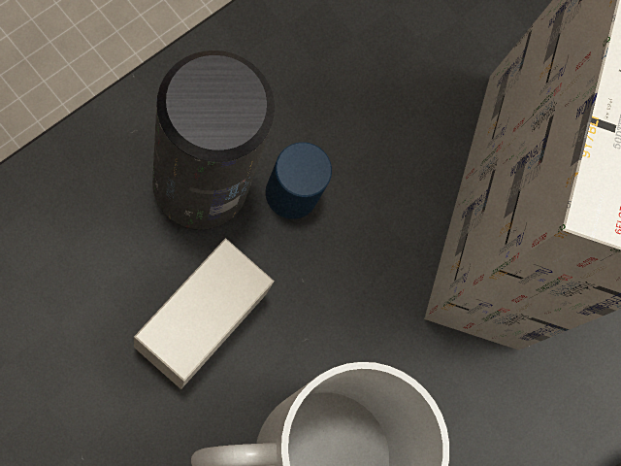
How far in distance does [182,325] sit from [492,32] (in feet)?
0.881

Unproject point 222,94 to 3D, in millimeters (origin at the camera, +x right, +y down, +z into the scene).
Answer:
(-39, -62, 492)

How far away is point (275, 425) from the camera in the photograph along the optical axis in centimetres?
52.1

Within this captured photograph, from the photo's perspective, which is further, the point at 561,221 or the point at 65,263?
the point at 65,263

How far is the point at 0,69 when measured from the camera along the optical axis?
1565 millimetres

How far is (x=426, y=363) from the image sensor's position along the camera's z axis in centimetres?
61.5

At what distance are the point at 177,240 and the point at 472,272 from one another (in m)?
0.168

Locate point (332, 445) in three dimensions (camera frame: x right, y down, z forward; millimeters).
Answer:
(12, 114, 592)

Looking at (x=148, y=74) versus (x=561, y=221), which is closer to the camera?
(x=561, y=221)

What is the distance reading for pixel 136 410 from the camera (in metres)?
0.585

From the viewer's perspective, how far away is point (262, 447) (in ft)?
1.624

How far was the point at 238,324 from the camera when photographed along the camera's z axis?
59.4cm

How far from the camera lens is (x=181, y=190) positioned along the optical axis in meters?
0.544

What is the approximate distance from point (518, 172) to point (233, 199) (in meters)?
0.146

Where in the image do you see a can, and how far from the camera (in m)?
(209, 137), 0.486 m

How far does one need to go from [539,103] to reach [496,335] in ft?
0.480

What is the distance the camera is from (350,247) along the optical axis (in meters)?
0.624

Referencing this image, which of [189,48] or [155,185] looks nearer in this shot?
[155,185]
